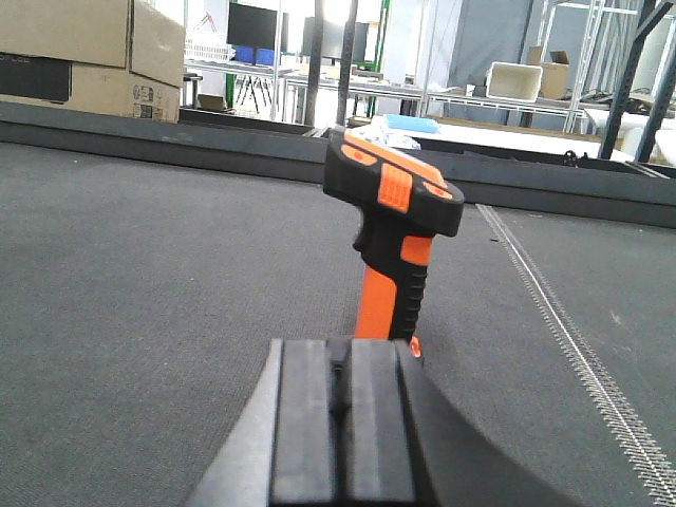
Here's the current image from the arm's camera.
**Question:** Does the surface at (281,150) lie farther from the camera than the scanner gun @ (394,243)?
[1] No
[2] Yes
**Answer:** [2] Yes

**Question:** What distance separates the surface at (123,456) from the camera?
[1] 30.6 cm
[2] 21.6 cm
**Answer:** [1] 30.6 cm

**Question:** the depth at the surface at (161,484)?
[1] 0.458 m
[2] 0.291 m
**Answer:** [2] 0.291 m

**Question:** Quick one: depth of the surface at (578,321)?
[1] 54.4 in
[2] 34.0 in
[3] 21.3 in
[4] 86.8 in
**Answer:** [3] 21.3 in

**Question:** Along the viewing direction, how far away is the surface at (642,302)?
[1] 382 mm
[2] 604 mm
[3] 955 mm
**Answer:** [2] 604 mm

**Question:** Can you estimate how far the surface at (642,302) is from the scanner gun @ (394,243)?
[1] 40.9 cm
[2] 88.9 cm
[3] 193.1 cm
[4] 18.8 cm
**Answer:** [1] 40.9 cm

